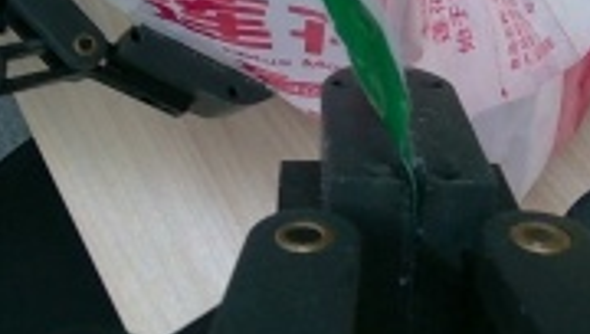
measured depth of the surface at 99,145: 10.4 inches
measured depth of the surface at 581,234: 2.9 inches
measured depth of the surface at 450,37: 6.1 inches
measured depth of the surface at 391,266: 3.3 inches
